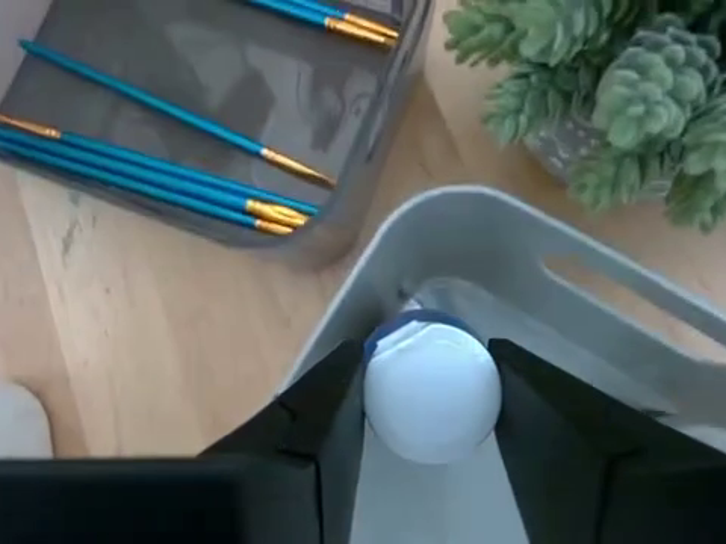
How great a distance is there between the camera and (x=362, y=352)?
0.10m

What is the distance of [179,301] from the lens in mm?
206

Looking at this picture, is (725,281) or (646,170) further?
(725,281)

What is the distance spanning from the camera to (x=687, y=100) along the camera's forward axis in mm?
89

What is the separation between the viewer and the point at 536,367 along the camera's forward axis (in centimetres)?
8.6

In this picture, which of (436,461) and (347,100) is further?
(347,100)

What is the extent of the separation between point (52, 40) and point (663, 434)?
27.8cm

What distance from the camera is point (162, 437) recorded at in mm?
197

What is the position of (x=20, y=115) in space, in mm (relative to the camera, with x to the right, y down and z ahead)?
(-152, -70, 219)

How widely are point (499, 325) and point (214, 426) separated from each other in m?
0.12

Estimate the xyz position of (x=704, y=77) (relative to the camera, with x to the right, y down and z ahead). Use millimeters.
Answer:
(64, -37, 89)

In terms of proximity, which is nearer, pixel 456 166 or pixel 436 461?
pixel 436 461

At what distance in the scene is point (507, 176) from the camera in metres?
0.20

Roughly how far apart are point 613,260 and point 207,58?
19.0 cm

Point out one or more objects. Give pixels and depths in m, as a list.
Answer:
- small white-capped bottle (431,396): 0.088 m

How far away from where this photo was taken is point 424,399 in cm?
8.8

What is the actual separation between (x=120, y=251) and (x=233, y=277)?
0.05 m

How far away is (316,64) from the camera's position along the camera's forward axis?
212 millimetres
